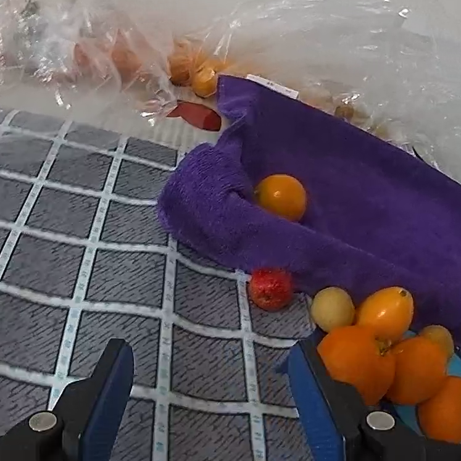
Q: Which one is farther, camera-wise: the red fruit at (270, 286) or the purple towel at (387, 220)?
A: the purple towel
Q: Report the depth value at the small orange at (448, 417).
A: roughly 16 centimeters
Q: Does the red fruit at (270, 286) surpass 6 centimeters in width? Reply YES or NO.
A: NO
